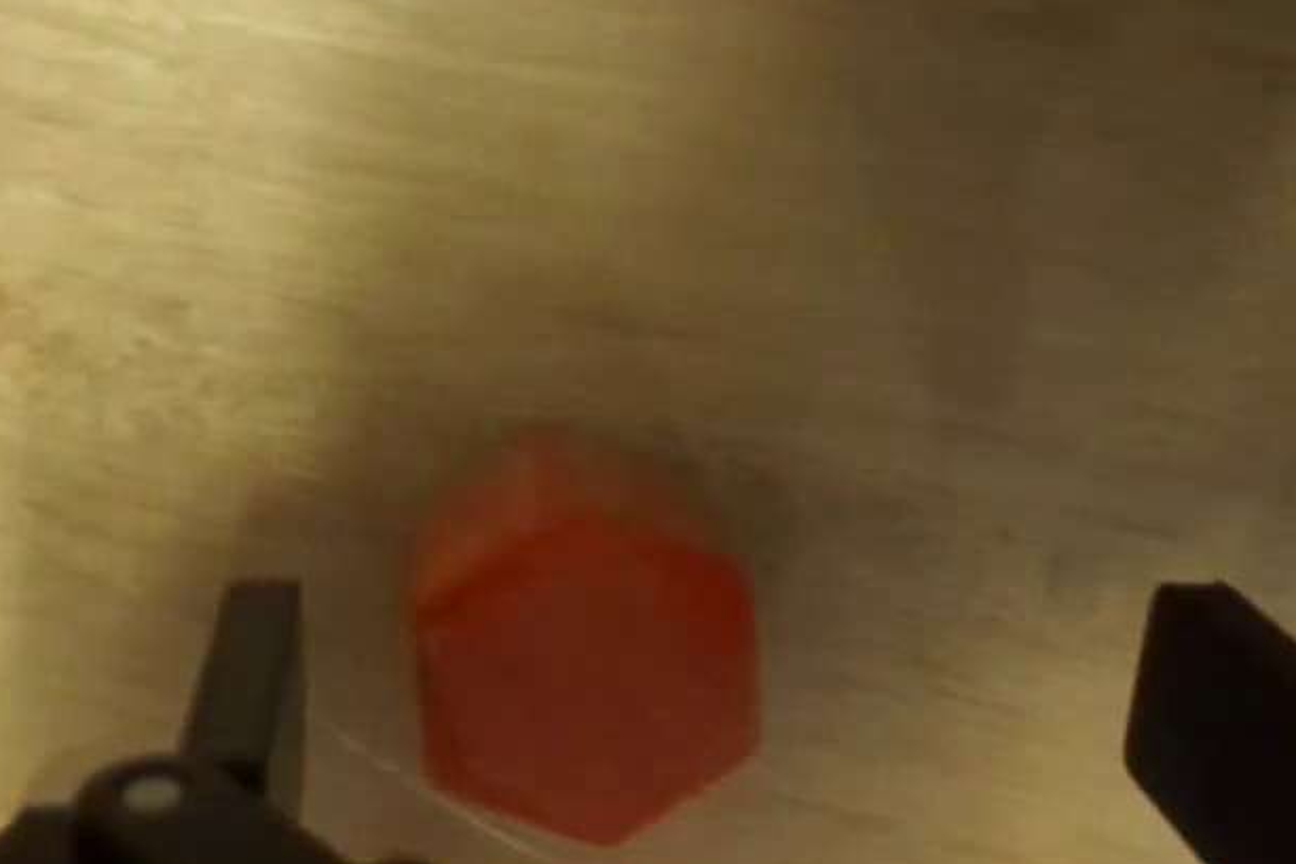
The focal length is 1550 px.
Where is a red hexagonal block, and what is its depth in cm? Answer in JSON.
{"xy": [590, 670], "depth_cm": 15.4}
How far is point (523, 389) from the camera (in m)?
0.176
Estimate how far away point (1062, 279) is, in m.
0.173
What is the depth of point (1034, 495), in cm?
18.1
